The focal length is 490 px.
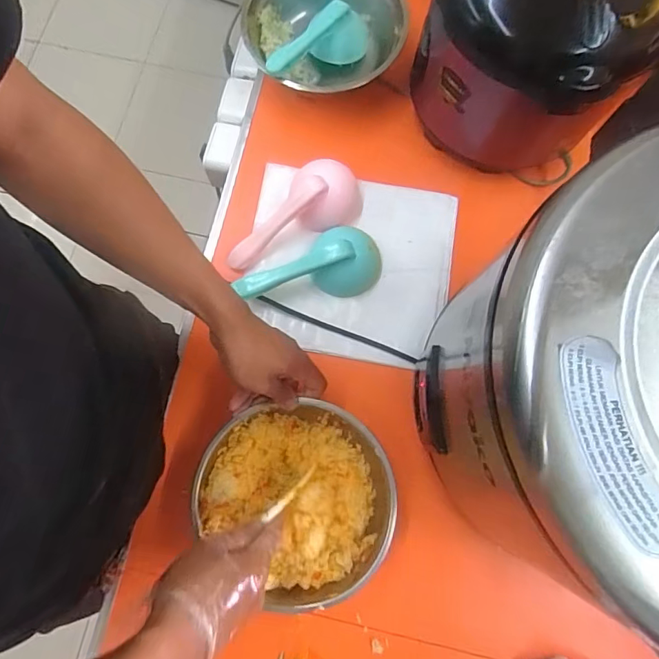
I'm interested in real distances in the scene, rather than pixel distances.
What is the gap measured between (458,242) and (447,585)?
0.480m

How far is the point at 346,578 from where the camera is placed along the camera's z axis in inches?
22.38

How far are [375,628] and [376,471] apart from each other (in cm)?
17.4

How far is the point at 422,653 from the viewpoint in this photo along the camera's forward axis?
593 millimetres

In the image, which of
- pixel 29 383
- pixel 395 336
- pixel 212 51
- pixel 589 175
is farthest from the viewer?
pixel 212 51

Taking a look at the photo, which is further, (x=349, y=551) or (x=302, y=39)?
(x=302, y=39)

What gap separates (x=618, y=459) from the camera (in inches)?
11.38

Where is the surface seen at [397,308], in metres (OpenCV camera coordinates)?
(0.090, -0.030, 0.661)

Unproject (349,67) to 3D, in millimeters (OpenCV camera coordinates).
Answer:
(31, -408, 735)

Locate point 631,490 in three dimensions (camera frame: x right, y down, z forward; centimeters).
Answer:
(16.7, 8.8, 28.6)

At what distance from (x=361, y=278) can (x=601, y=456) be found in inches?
16.09

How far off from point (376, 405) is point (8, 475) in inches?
17.27

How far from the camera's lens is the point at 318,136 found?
30.42 inches

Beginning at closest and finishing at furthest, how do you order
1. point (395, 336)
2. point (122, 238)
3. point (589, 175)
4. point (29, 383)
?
point (29, 383) < point (589, 175) < point (122, 238) < point (395, 336)

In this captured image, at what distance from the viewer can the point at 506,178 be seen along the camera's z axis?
0.721m

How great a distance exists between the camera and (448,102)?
2.000 feet

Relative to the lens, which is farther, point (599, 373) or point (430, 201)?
point (430, 201)

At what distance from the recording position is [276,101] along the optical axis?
2.394ft

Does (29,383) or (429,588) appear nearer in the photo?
(29,383)

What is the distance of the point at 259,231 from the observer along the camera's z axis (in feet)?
2.169

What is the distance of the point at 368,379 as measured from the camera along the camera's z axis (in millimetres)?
654

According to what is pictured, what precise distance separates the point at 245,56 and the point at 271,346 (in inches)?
19.41

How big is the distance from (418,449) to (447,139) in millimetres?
417
